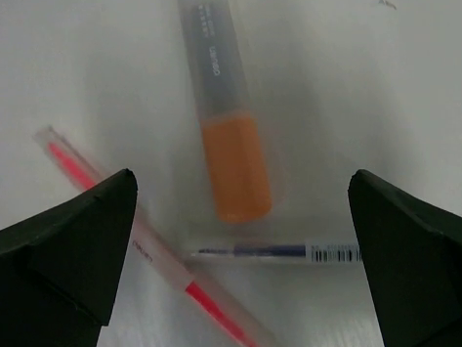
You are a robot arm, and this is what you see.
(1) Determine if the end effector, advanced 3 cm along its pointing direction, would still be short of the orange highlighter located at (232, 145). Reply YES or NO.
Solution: NO
